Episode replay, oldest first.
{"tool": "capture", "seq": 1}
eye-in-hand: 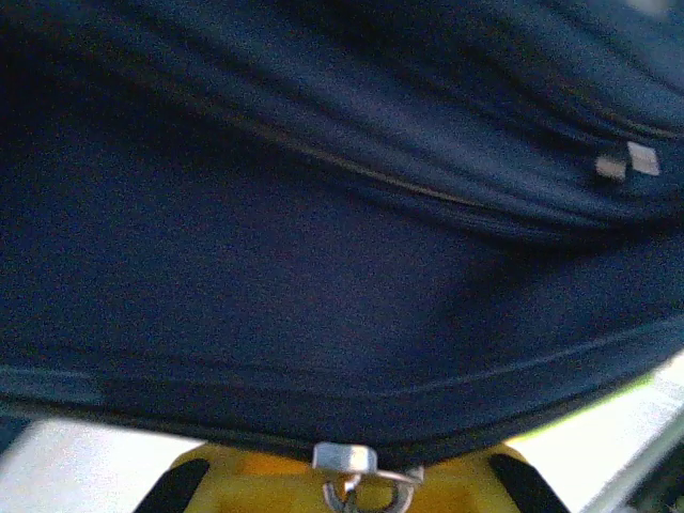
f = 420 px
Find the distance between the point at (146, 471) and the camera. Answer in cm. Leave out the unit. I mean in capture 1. 14.6
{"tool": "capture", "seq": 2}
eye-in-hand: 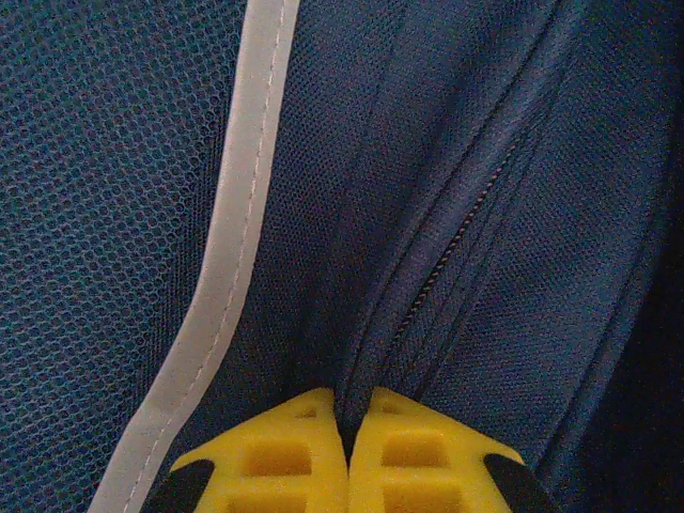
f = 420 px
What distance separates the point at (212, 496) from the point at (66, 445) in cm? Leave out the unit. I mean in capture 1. 10.8
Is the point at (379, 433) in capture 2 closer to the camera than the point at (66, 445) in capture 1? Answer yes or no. yes
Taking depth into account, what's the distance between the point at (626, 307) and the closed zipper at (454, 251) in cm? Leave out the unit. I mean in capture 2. 5.6
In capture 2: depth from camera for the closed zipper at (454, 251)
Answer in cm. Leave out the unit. 8.8
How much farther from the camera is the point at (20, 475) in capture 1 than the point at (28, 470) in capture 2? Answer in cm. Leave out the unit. 3.6
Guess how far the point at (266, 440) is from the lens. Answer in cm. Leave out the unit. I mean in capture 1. 7.2
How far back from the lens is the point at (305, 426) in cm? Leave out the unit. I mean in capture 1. 7.4
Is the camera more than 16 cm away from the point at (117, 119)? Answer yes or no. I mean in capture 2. no
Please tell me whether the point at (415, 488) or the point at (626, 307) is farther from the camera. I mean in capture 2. point at (626, 307)
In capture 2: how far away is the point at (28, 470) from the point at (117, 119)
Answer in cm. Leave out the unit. 8.1
